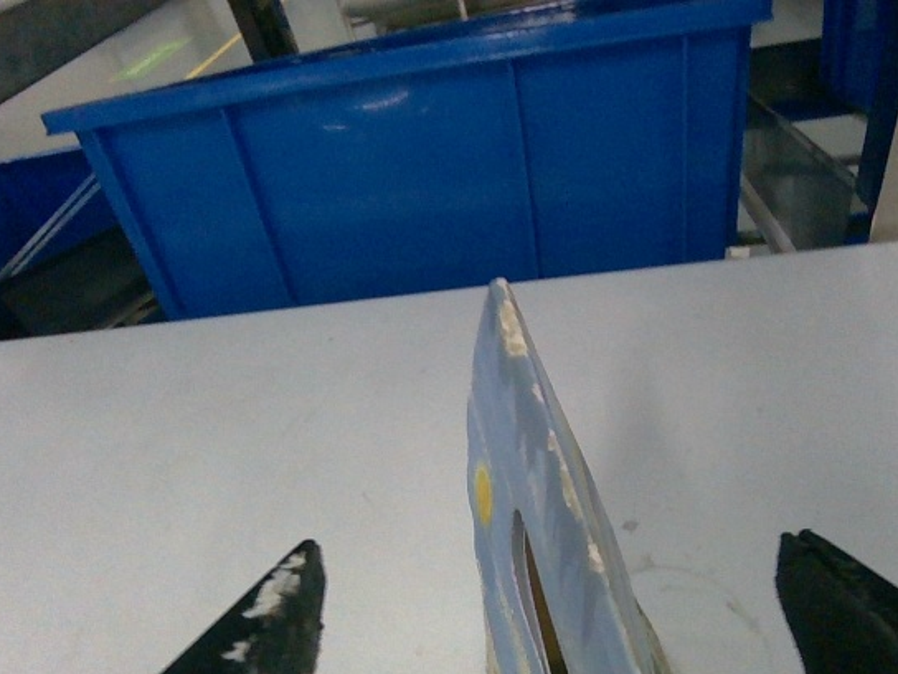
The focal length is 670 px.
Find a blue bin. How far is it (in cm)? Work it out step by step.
Location: (451, 157)
Opposite edges: (104, 191), (745, 118)
Span in the image = √((745 − 104)² + (191 − 118)²) = 645 px
Physical span ≈ 43.9 cm
Depth = focal length × physical span / span in the image = 670 × 43.9 / 645 = 45.6 cm
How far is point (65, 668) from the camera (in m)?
0.27
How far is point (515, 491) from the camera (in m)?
0.11
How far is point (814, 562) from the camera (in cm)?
9.5
